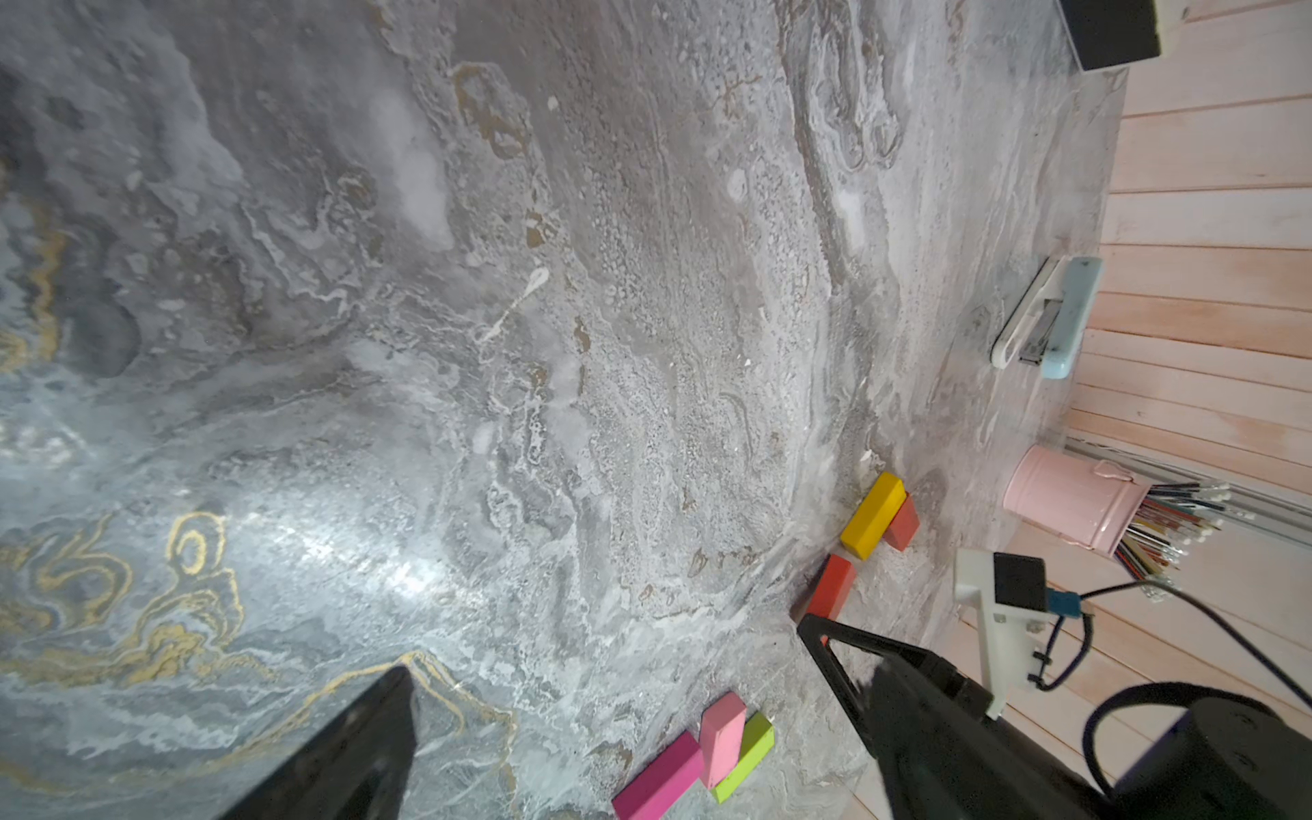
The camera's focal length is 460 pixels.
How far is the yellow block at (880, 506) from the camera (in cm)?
31.7
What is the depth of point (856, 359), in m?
0.266
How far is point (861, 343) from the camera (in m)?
0.263
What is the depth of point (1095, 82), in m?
0.332
